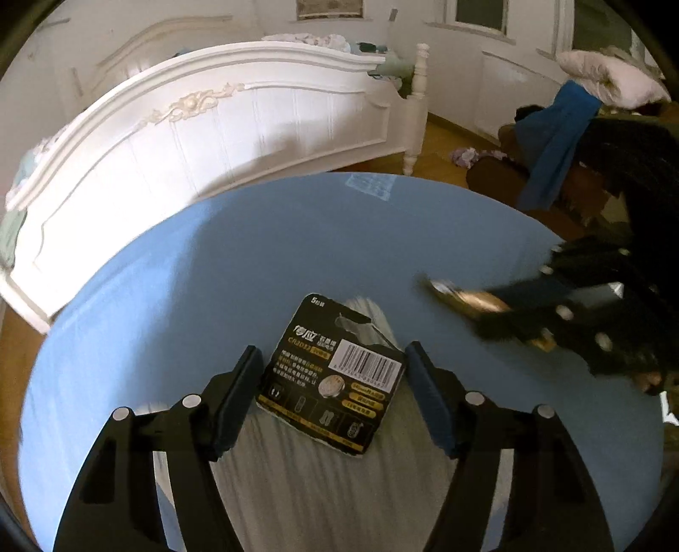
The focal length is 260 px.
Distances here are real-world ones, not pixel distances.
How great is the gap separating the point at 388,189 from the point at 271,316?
13.8cm

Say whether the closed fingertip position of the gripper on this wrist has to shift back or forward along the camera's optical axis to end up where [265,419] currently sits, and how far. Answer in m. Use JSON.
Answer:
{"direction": "back", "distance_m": 0.025}

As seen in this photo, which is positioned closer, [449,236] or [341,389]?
[341,389]

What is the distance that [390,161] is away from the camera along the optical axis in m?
1.278

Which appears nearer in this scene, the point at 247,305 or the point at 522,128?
the point at 247,305

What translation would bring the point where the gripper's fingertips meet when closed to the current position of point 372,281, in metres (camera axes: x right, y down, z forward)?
(0.023, -0.036, 0.021)

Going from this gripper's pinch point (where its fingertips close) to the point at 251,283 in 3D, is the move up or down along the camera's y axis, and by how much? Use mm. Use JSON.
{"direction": "up", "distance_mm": 34}

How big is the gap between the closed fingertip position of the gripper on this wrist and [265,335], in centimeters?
3.6

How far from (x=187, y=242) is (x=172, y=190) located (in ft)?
2.357

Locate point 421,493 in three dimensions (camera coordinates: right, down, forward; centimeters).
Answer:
(3.9, 9.4, 8.3)

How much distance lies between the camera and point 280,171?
88.8 centimetres

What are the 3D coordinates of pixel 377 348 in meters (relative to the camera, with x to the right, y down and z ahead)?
(0.021, 0.031, 0.120)

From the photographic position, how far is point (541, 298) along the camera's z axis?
0.363ft

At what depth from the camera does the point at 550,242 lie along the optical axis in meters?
0.171

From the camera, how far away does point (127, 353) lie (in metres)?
0.117

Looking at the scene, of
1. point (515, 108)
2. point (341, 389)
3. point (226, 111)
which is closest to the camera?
point (341, 389)

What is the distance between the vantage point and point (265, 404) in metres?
0.109

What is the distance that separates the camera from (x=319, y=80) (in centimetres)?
67.9

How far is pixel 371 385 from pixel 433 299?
0.210 ft

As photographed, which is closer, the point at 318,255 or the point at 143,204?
the point at 318,255

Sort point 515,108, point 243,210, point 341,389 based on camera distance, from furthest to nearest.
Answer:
point 515,108 → point 243,210 → point 341,389

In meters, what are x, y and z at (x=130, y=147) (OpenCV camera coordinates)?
(-0.576, -0.386, 0.498)

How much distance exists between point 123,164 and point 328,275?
786 mm

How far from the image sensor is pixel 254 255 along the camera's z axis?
0.529 ft

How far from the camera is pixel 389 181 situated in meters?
0.207

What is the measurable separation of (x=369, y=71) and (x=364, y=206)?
0.918 meters

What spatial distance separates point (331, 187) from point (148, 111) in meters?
0.689
